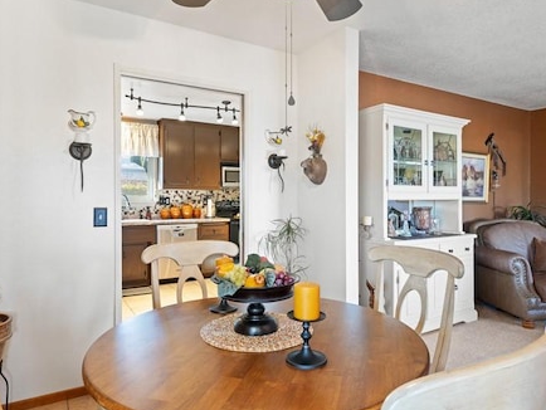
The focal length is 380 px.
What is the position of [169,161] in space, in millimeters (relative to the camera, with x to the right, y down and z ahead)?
(-1627, -688, 6022)

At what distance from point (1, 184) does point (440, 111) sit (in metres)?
4.40

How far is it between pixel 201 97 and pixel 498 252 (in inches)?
155

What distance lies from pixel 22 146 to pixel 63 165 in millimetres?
251

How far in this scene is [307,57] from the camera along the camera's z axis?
3346mm

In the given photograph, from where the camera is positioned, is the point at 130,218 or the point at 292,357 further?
the point at 130,218

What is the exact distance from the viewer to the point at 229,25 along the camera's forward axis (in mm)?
2908

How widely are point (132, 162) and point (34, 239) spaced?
3797 mm

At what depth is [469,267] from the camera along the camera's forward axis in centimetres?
395

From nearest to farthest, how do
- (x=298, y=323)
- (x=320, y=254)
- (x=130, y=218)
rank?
(x=298, y=323), (x=320, y=254), (x=130, y=218)

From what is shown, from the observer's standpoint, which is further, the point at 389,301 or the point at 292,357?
the point at 389,301

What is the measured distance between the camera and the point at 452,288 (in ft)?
5.48

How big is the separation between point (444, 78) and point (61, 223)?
3946 mm

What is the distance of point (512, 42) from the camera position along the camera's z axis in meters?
3.18

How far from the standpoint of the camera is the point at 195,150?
623 cm

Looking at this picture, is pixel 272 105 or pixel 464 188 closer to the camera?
pixel 272 105

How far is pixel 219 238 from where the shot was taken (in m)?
6.08

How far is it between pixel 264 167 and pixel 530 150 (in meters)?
4.46

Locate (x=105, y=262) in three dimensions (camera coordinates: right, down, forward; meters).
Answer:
(-1.15, 0.39, 2.65)

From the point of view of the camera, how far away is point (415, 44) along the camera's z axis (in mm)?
3229

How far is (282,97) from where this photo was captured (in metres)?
3.42

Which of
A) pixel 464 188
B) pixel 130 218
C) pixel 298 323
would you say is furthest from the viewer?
pixel 130 218

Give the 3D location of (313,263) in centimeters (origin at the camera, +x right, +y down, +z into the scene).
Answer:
(34, 49, 324)
